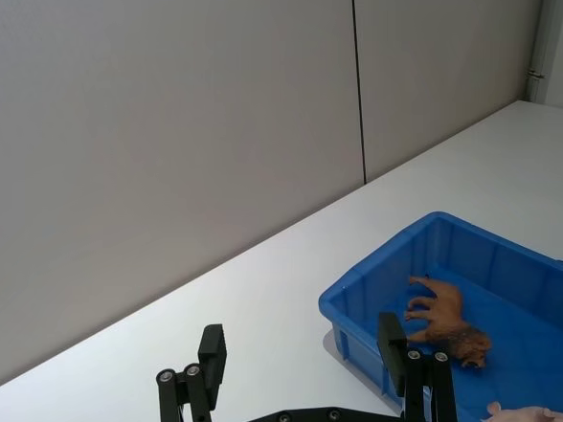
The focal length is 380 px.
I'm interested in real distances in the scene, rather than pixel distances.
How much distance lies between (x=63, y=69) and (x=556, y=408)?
0.479 metres

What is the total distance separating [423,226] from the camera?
14.82 inches

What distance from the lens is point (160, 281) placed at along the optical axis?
1.495ft

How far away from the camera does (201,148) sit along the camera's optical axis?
419mm

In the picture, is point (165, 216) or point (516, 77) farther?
point (516, 77)

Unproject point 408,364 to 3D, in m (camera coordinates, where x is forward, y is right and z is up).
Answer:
(0.148, 0.050, -0.061)

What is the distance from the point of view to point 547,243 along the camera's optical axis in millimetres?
425

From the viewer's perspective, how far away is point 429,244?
396 millimetres

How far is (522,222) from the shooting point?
0.460 metres

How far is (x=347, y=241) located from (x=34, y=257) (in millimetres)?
343

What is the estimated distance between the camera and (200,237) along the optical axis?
46.4cm

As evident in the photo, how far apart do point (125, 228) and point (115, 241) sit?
18mm

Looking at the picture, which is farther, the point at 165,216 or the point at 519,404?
the point at 165,216

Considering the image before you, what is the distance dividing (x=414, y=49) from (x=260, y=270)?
38.4 centimetres

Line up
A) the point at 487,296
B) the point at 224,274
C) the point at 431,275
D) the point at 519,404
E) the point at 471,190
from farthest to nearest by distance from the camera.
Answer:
the point at 471,190 > the point at 224,274 > the point at 431,275 > the point at 487,296 > the point at 519,404

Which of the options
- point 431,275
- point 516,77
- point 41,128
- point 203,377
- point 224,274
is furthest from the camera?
point 516,77

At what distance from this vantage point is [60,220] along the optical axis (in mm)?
365

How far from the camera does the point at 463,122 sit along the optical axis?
26.68 inches

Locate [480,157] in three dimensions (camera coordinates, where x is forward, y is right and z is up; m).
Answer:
(0.598, 0.321, 0.086)

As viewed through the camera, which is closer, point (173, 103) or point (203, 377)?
point (203, 377)

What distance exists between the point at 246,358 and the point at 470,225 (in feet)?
0.837

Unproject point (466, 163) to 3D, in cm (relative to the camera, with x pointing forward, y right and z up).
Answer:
(59.1, 29.5, 7.6)

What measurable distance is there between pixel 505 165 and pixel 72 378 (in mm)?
628
